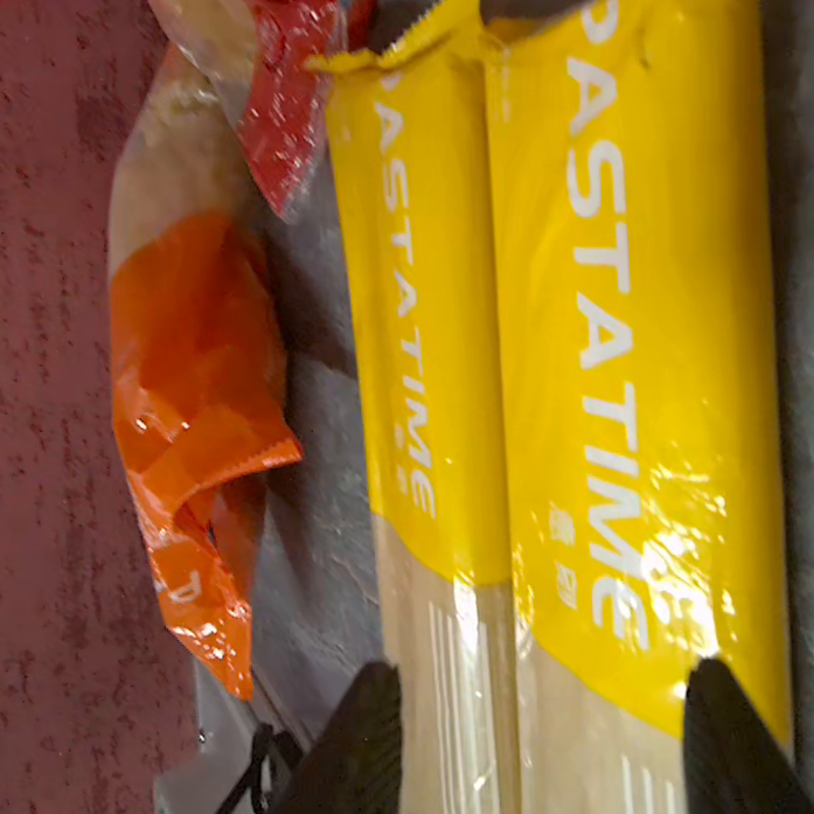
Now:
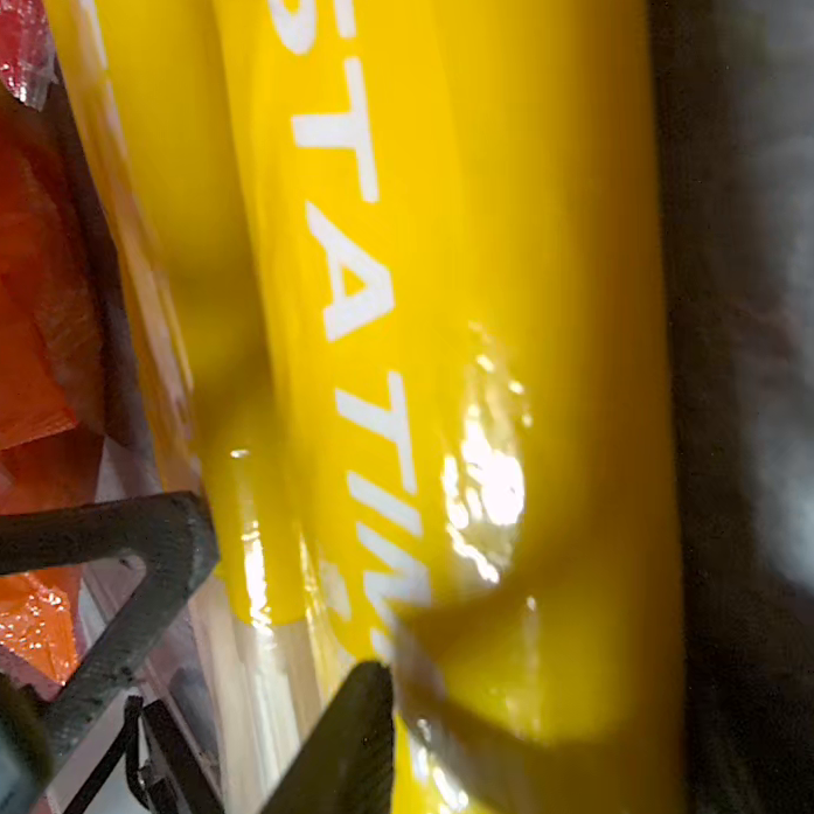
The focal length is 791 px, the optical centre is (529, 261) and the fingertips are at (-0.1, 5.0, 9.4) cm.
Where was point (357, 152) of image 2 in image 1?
[618, 268]
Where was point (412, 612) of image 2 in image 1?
[628, 524]
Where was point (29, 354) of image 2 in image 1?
[261, 402]
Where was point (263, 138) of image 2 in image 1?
[545, 258]
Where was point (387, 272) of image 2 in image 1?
[630, 330]
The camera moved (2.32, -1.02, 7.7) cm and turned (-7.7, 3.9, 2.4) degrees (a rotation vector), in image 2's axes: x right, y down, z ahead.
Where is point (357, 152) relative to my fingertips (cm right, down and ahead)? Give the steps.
Match in image 1: (618, 268)
Lens distortion: small
Without the rotation = (618, 268) rotated by (7.7, -3.9, -2.4) degrees = (562, 159)
Disparity in x = 562 - 357 = 205 px
Pixels from centre = 562 - 529 = 33 px
Depth = (focal length · move right - pixels from centre · move ahead) / disparity = (791 · 2.32 - 33 · 7.7) / 205 = (1835.12 - 254.1) / 205 = 1581.02 / 205 = 7.7 cm
Right of the camera = (x - centre x) · depth / focal length = (357 - 529) · 7.7 / 791 = -1.7 cm
Down from the camera = (y - centre y) · depth / focal length = (152 - 261) · 7.7 / 791 = -1.1 cm
From the fingertips = (right, down, depth) - fingertips = (-1.7, -1.1, 7.7) - (-0.1, 5.0, 9.4) = (-1.6, -6.1, -1.7) cm
Would closing now pinch that exact spot? no
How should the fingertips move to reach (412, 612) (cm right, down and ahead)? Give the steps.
Match in image 1: (628, 524)
Lens distortion: small
Without the rotation = (628, 524) rotated by (7.7, -3.9, -2.4) degrees = (580, 406)
Disparity in y = 406 - 612 = -206 px
Pixels from centre = 406 - 261 = 145 px
Depth = (focal length · move down - pixels from centre · move ahead) / disparity = (791 · (-1.02) - 145 · 7.7) / (-206) = (-806.82 - 1116.5) / (-206) = -1923.32 / (-206) = 9.3 cm
Right of the camera ≈ -1.4 cm
Down from the camera ≈ 3.9 cm
From the fingertips = (right, down, depth) - fingertips = (-1.4, 3.9, 9.3) - (-0.1, 5.0, 9.4) = (-1.3, -1.1, -0.1) cm
Would closing now pinch that exact spot? maybe
